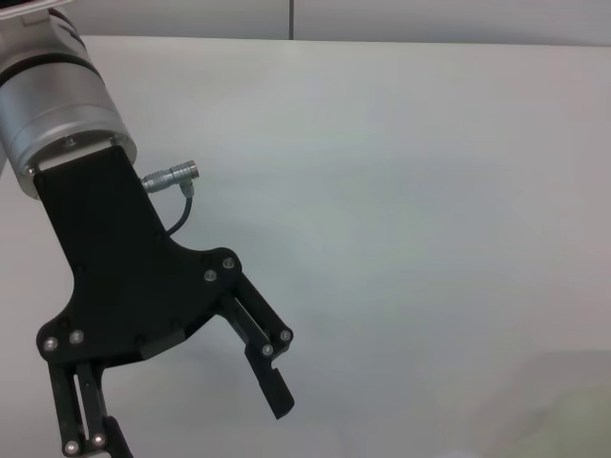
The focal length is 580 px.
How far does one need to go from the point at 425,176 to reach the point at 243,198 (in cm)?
15.6

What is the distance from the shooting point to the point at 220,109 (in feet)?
1.743

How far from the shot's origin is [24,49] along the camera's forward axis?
23.2cm

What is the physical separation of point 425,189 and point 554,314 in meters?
0.141

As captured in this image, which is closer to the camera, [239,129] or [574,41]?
[239,129]

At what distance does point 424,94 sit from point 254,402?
336 millimetres

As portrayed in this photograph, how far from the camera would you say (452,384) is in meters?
0.388

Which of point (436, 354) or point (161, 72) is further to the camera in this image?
point (161, 72)

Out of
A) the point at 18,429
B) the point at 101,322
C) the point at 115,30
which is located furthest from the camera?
the point at 115,30

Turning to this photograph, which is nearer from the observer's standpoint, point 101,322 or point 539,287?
point 101,322

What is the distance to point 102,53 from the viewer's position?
22.33 inches

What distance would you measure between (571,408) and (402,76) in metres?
0.338

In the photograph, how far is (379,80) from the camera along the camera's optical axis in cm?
56.6

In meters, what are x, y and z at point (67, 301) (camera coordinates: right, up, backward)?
(-0.172, -0.050, -0.410)

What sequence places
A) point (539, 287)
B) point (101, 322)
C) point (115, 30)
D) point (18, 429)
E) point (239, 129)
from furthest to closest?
1. point (115, 30)
2. point (239, 129)
3. point (539, 287)
4. point (18, 429)
5. point (101, 322)

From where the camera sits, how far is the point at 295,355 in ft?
1.293

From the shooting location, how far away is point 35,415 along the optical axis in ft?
1.190

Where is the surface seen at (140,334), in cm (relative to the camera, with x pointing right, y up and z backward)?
(-6.0, -3.7, -20.4)

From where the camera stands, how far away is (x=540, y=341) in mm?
411

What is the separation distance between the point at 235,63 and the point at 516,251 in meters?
0.318

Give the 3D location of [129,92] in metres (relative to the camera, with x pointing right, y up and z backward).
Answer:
(-0.169, 0.128, -0.538)

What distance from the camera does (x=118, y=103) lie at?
0.529m

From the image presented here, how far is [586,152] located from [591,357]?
8.06 inches
